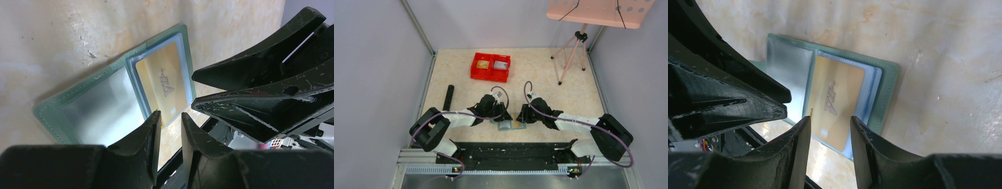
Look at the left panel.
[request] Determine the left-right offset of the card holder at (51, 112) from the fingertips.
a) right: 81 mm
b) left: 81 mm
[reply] b) left: 81 mm
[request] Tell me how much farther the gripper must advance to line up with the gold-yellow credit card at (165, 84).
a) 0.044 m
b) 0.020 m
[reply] a) 0.044 m
